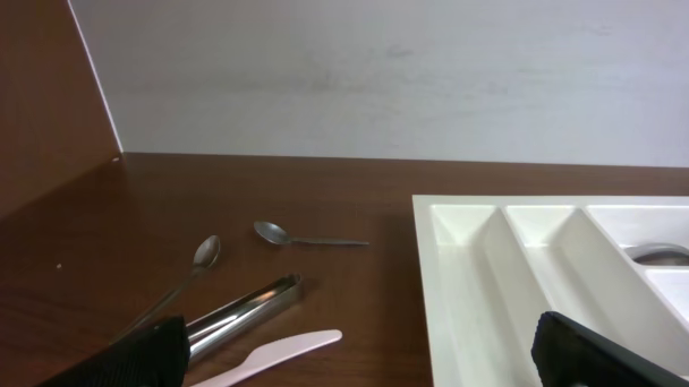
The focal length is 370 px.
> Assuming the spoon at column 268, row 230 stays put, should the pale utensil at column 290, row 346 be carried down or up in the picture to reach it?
up
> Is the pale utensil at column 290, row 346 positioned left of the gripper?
Yes.
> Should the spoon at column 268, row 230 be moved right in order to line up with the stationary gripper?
Yes.
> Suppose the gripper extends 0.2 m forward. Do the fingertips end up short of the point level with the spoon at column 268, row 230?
Yes.
